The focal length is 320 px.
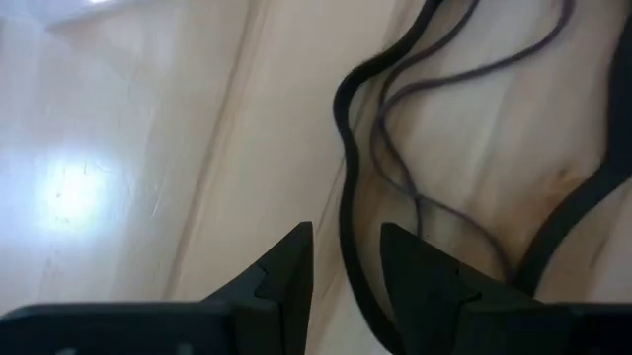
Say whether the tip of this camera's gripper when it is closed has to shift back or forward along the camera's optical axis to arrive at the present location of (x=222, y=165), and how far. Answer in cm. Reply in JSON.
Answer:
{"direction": "forward", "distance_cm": 2.2}

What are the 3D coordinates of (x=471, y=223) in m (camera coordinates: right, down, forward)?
(0.050, 0.014, 0.105)

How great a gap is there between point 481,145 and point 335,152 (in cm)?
4.9

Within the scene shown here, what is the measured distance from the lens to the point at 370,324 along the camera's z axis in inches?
4.51

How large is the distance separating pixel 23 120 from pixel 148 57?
0.086 meters

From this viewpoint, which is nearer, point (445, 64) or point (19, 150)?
point (445, 64)

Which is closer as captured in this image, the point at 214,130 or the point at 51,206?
the point at 214,130

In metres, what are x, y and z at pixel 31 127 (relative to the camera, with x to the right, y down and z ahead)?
(-0.149, -0.027, 0.163)

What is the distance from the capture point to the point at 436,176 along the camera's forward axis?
0.107m

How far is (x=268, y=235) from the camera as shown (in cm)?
12.7

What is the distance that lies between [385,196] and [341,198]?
0.016m

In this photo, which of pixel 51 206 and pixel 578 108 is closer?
pixel 578 108

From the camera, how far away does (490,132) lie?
0.335 feet

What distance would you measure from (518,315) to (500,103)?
78mm

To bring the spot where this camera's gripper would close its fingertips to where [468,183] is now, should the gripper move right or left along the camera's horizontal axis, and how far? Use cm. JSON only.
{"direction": "right", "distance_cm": 3.9}

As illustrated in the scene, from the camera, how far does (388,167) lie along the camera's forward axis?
0.367 ft

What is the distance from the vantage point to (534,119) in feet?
0.322

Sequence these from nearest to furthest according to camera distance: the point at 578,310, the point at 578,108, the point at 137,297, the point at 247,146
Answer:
the point at 578,310 → the point at 578,108 → the point at 247,146 → the point at 137,297

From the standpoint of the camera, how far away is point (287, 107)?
0.122 meters

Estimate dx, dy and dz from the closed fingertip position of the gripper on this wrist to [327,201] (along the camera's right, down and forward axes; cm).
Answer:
(-0.7, -1.1, 0.9)

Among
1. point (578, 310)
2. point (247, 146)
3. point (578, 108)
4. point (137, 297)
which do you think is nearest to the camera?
point (578, 310)

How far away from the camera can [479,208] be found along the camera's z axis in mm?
104

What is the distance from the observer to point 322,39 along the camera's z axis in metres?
0.117

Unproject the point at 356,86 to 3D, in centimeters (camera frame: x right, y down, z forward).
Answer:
(1.4, -3.3, 11.3)

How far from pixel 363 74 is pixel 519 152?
57 millimetres

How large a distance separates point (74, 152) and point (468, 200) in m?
0.178

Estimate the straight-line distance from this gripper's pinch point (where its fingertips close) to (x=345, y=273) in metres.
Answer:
0.018
